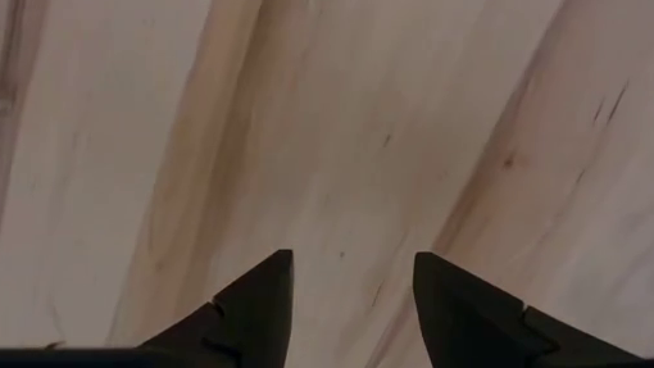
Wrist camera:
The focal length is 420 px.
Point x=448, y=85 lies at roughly 128 millimetres from the camera.
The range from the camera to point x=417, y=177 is 134 millimetres.
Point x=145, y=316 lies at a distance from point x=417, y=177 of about 105 millimetres.
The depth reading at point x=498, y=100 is 129 millimetres.
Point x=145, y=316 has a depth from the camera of 143 millimetres.
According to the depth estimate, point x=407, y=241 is 140 millimetres from the camera.
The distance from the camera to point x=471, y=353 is 74 millimetres.
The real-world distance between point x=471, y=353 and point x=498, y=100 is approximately 84 millimetres.
